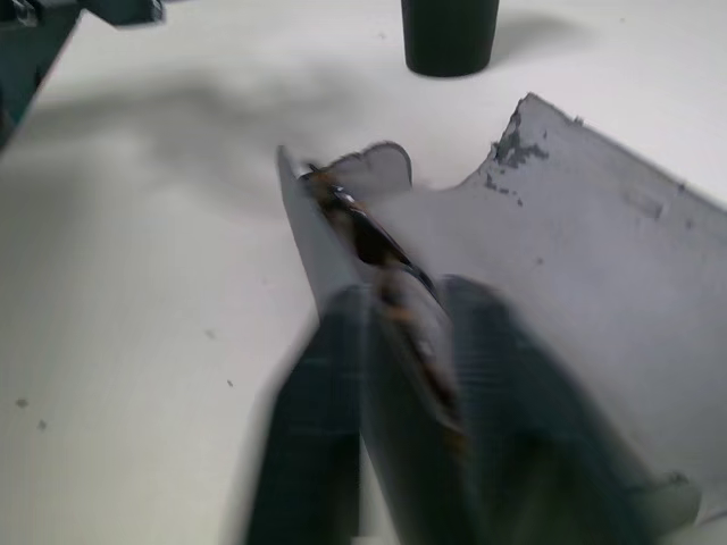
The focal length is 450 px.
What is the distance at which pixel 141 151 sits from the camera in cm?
26.4

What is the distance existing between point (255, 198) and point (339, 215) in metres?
0.079

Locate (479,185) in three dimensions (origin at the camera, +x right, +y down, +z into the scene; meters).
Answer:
(0.050, -0.036, 0.190)

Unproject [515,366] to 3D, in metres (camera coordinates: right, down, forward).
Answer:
(0.023, 0.015, 0.069)

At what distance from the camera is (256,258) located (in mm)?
185

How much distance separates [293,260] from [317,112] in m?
0.136

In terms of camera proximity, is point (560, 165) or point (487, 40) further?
point (487, 40)

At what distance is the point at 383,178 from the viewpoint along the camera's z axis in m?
0.185

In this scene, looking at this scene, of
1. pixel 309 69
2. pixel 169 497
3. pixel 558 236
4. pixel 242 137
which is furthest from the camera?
pixel 309 69

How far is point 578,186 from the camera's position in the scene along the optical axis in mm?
158

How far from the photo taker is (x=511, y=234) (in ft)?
0.533

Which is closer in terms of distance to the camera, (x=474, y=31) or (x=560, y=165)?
(x=560, y=165)

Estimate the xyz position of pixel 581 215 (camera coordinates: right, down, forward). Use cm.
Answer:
(7.5, -1.9, 15.2)

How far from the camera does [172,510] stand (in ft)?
0.373

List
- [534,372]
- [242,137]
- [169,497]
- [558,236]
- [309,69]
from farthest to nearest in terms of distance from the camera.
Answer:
[309,69]
[242,137]
[558,236]
[169,497]
[534,372]

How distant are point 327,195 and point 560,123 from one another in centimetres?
9.3

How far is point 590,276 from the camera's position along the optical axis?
0.140 metres

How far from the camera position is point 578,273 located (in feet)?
0.463

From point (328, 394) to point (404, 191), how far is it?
0.143 m

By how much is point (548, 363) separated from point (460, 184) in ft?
0.462

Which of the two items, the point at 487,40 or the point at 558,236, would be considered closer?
the point at 558,236

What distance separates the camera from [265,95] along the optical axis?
30.7cm

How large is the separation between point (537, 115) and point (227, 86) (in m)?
0.234
